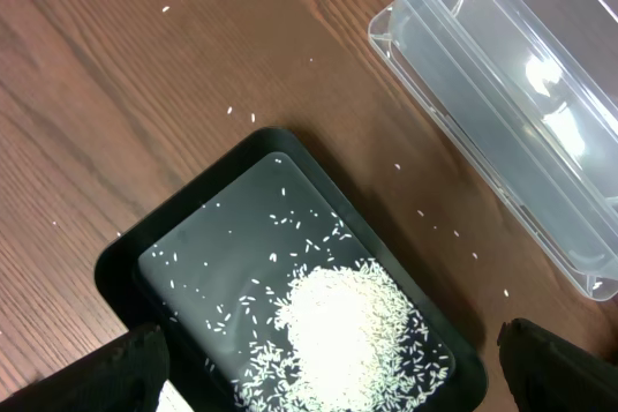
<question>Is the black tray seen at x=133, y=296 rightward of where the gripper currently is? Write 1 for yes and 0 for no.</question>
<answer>0</answer>
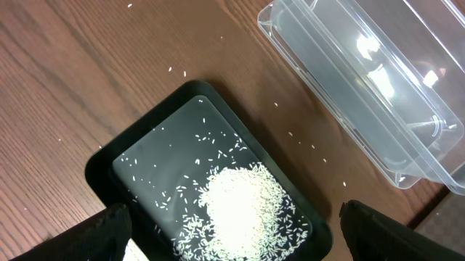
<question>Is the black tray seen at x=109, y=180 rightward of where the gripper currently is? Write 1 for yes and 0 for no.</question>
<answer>0</answer>
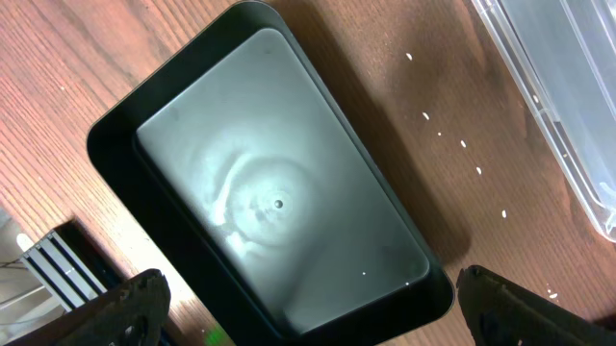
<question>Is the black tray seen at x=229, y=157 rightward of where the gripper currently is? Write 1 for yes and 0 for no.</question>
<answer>0</answer>
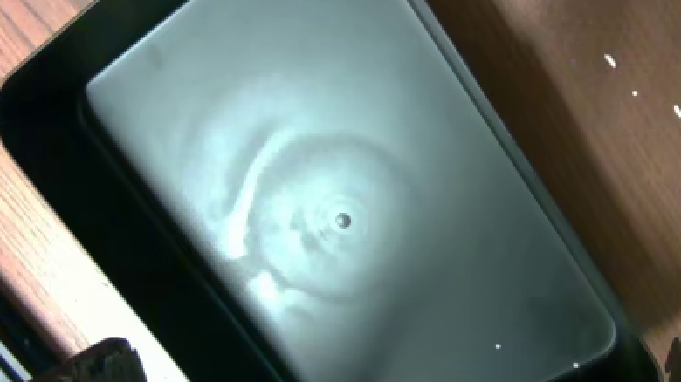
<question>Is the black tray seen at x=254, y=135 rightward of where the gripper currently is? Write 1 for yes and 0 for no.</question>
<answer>0</answer>
